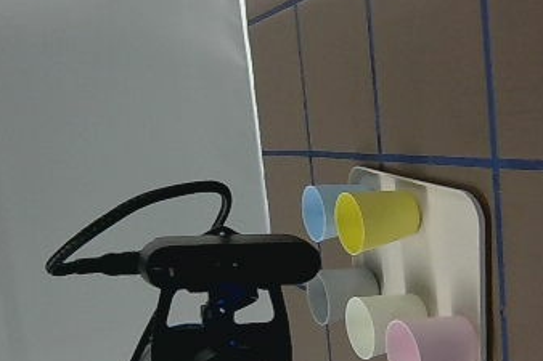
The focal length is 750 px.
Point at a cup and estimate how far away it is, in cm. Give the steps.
Position in the image: (426, 350)
Edge pixels: (387, 360), (476, 330)
Span in pixels = √((476 - 387)² + (360 - 330)²) = 94 px
True span ≈ 10.6 cm
Depth = focal length × true span / span in pixels = 750 × 10.6 / 94 = 84.6 cm
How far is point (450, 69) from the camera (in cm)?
80.1
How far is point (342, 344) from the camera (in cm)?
119.1
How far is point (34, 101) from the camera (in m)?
1.510
